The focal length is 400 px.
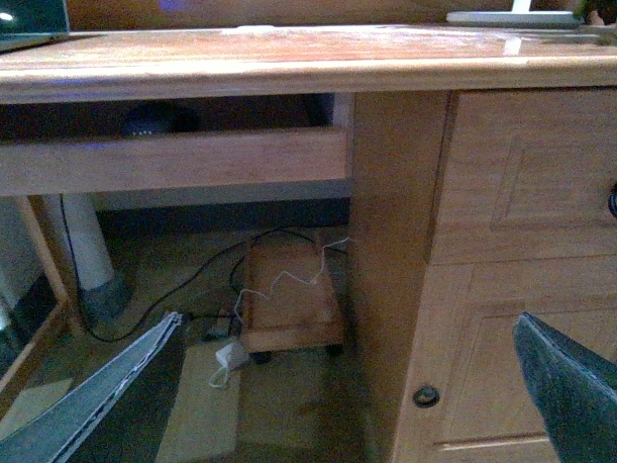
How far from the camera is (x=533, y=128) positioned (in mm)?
378

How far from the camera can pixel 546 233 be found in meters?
0.44

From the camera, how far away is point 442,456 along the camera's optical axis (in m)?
0.65

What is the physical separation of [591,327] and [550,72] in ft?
1.21

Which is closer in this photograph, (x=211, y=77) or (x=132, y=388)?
(x=132, y=388)

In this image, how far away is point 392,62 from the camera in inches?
12.91

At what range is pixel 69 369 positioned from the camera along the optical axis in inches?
39.76

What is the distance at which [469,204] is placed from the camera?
1.374ft

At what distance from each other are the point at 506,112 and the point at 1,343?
110.8 cm

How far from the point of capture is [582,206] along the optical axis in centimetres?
42.8

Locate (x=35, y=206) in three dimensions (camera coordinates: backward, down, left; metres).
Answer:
(-0.921, -0.057, 0.624)

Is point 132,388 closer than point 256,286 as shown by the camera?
Yes

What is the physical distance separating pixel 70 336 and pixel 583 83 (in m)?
1.25

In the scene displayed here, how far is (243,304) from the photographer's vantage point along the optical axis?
1098 mm

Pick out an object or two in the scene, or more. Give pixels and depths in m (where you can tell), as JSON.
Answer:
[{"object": "cabinet door", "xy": [535, 172], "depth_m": 0.403}, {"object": "mouse", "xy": [151, 120]}, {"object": "pull-out tray", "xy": [172, 161], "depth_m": 0.365}]

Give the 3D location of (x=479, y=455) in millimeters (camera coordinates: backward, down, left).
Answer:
(-655, 373, -284)

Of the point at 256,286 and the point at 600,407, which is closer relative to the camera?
the point at 600,407

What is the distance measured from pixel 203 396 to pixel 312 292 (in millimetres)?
391
